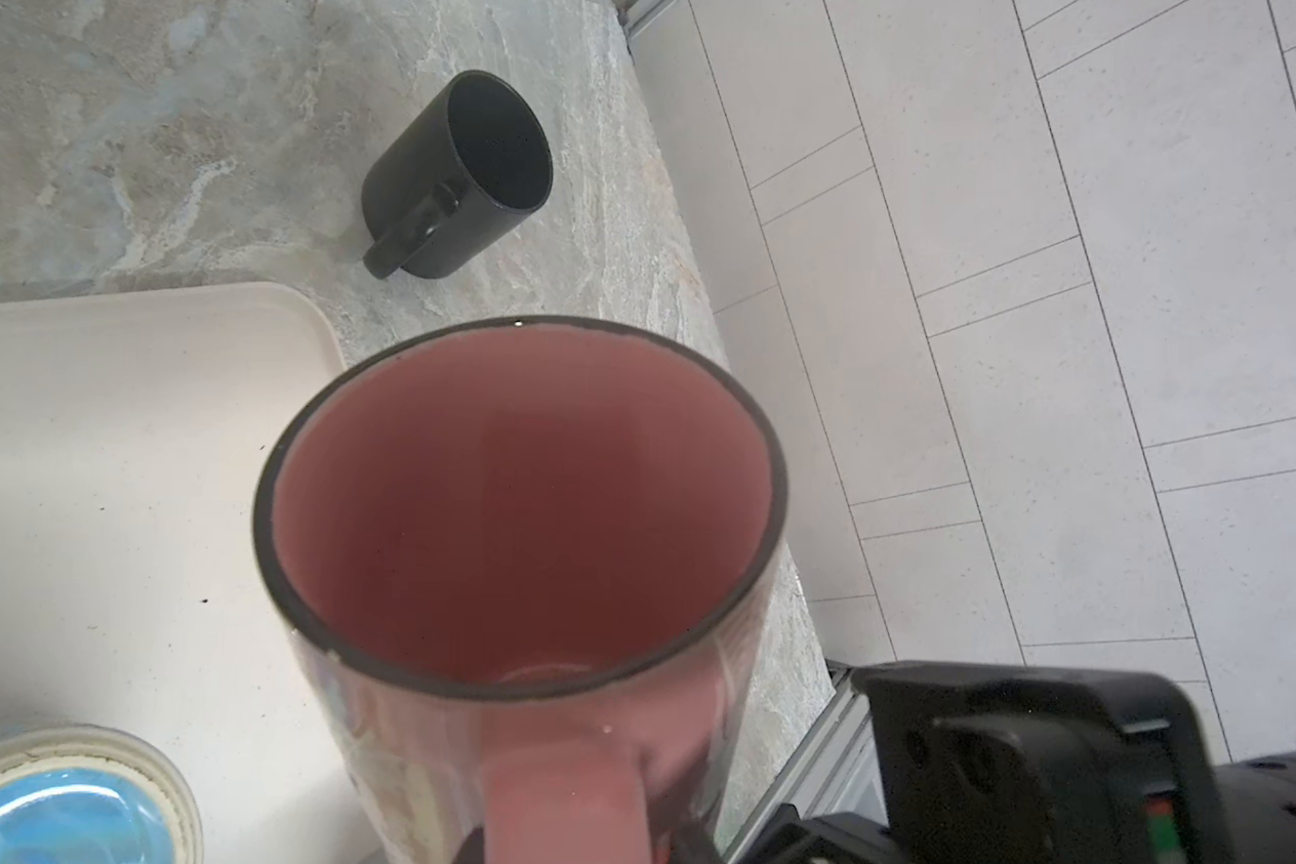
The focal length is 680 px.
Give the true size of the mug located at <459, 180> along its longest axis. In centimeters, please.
13.6
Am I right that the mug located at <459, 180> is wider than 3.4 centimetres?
Yes
